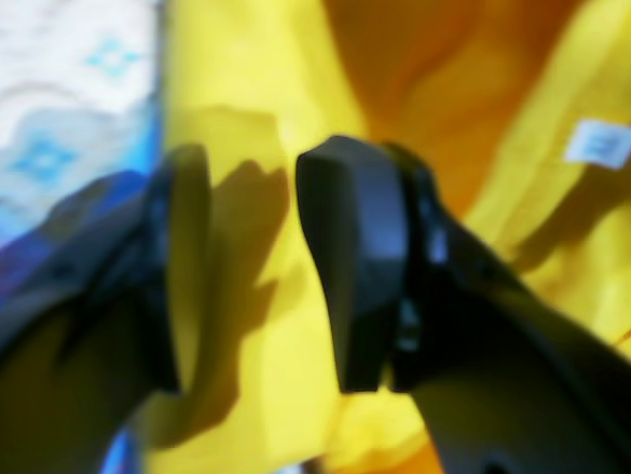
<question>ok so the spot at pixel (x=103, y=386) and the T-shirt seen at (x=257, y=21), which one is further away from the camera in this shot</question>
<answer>I'd go with the T-shirt seen at (x=257, y=21).</answer>
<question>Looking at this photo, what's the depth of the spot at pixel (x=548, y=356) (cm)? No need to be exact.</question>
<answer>7 cm or so.</answer>
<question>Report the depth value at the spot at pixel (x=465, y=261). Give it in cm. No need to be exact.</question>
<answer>About 9 cm.</answer>
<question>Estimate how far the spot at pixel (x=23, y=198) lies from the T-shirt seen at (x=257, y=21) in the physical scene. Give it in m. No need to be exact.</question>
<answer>roughly 0.07 m</answer>
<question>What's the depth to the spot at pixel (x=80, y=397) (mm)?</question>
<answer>The depth is 80 mm.</answer>
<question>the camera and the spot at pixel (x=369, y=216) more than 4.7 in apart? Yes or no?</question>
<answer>No.</answer>
